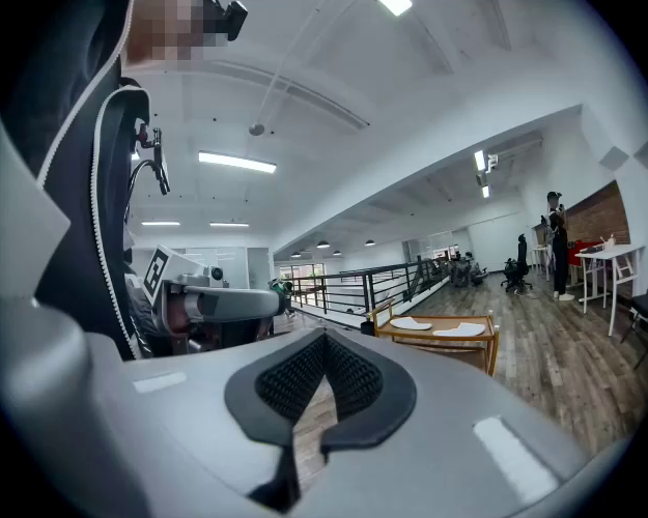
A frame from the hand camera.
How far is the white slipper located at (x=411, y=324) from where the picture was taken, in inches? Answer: Approximately 33.1 in.
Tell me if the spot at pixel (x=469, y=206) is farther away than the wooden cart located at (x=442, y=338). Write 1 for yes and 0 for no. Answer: 1
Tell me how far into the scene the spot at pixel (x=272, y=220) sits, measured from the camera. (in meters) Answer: 5.992 m or so.
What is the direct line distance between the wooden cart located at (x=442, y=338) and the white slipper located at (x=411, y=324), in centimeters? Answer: That's roughly 23.2 cm.
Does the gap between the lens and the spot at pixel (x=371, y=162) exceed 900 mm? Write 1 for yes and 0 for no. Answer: 1
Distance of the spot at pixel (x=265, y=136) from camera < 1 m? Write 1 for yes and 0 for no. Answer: 0
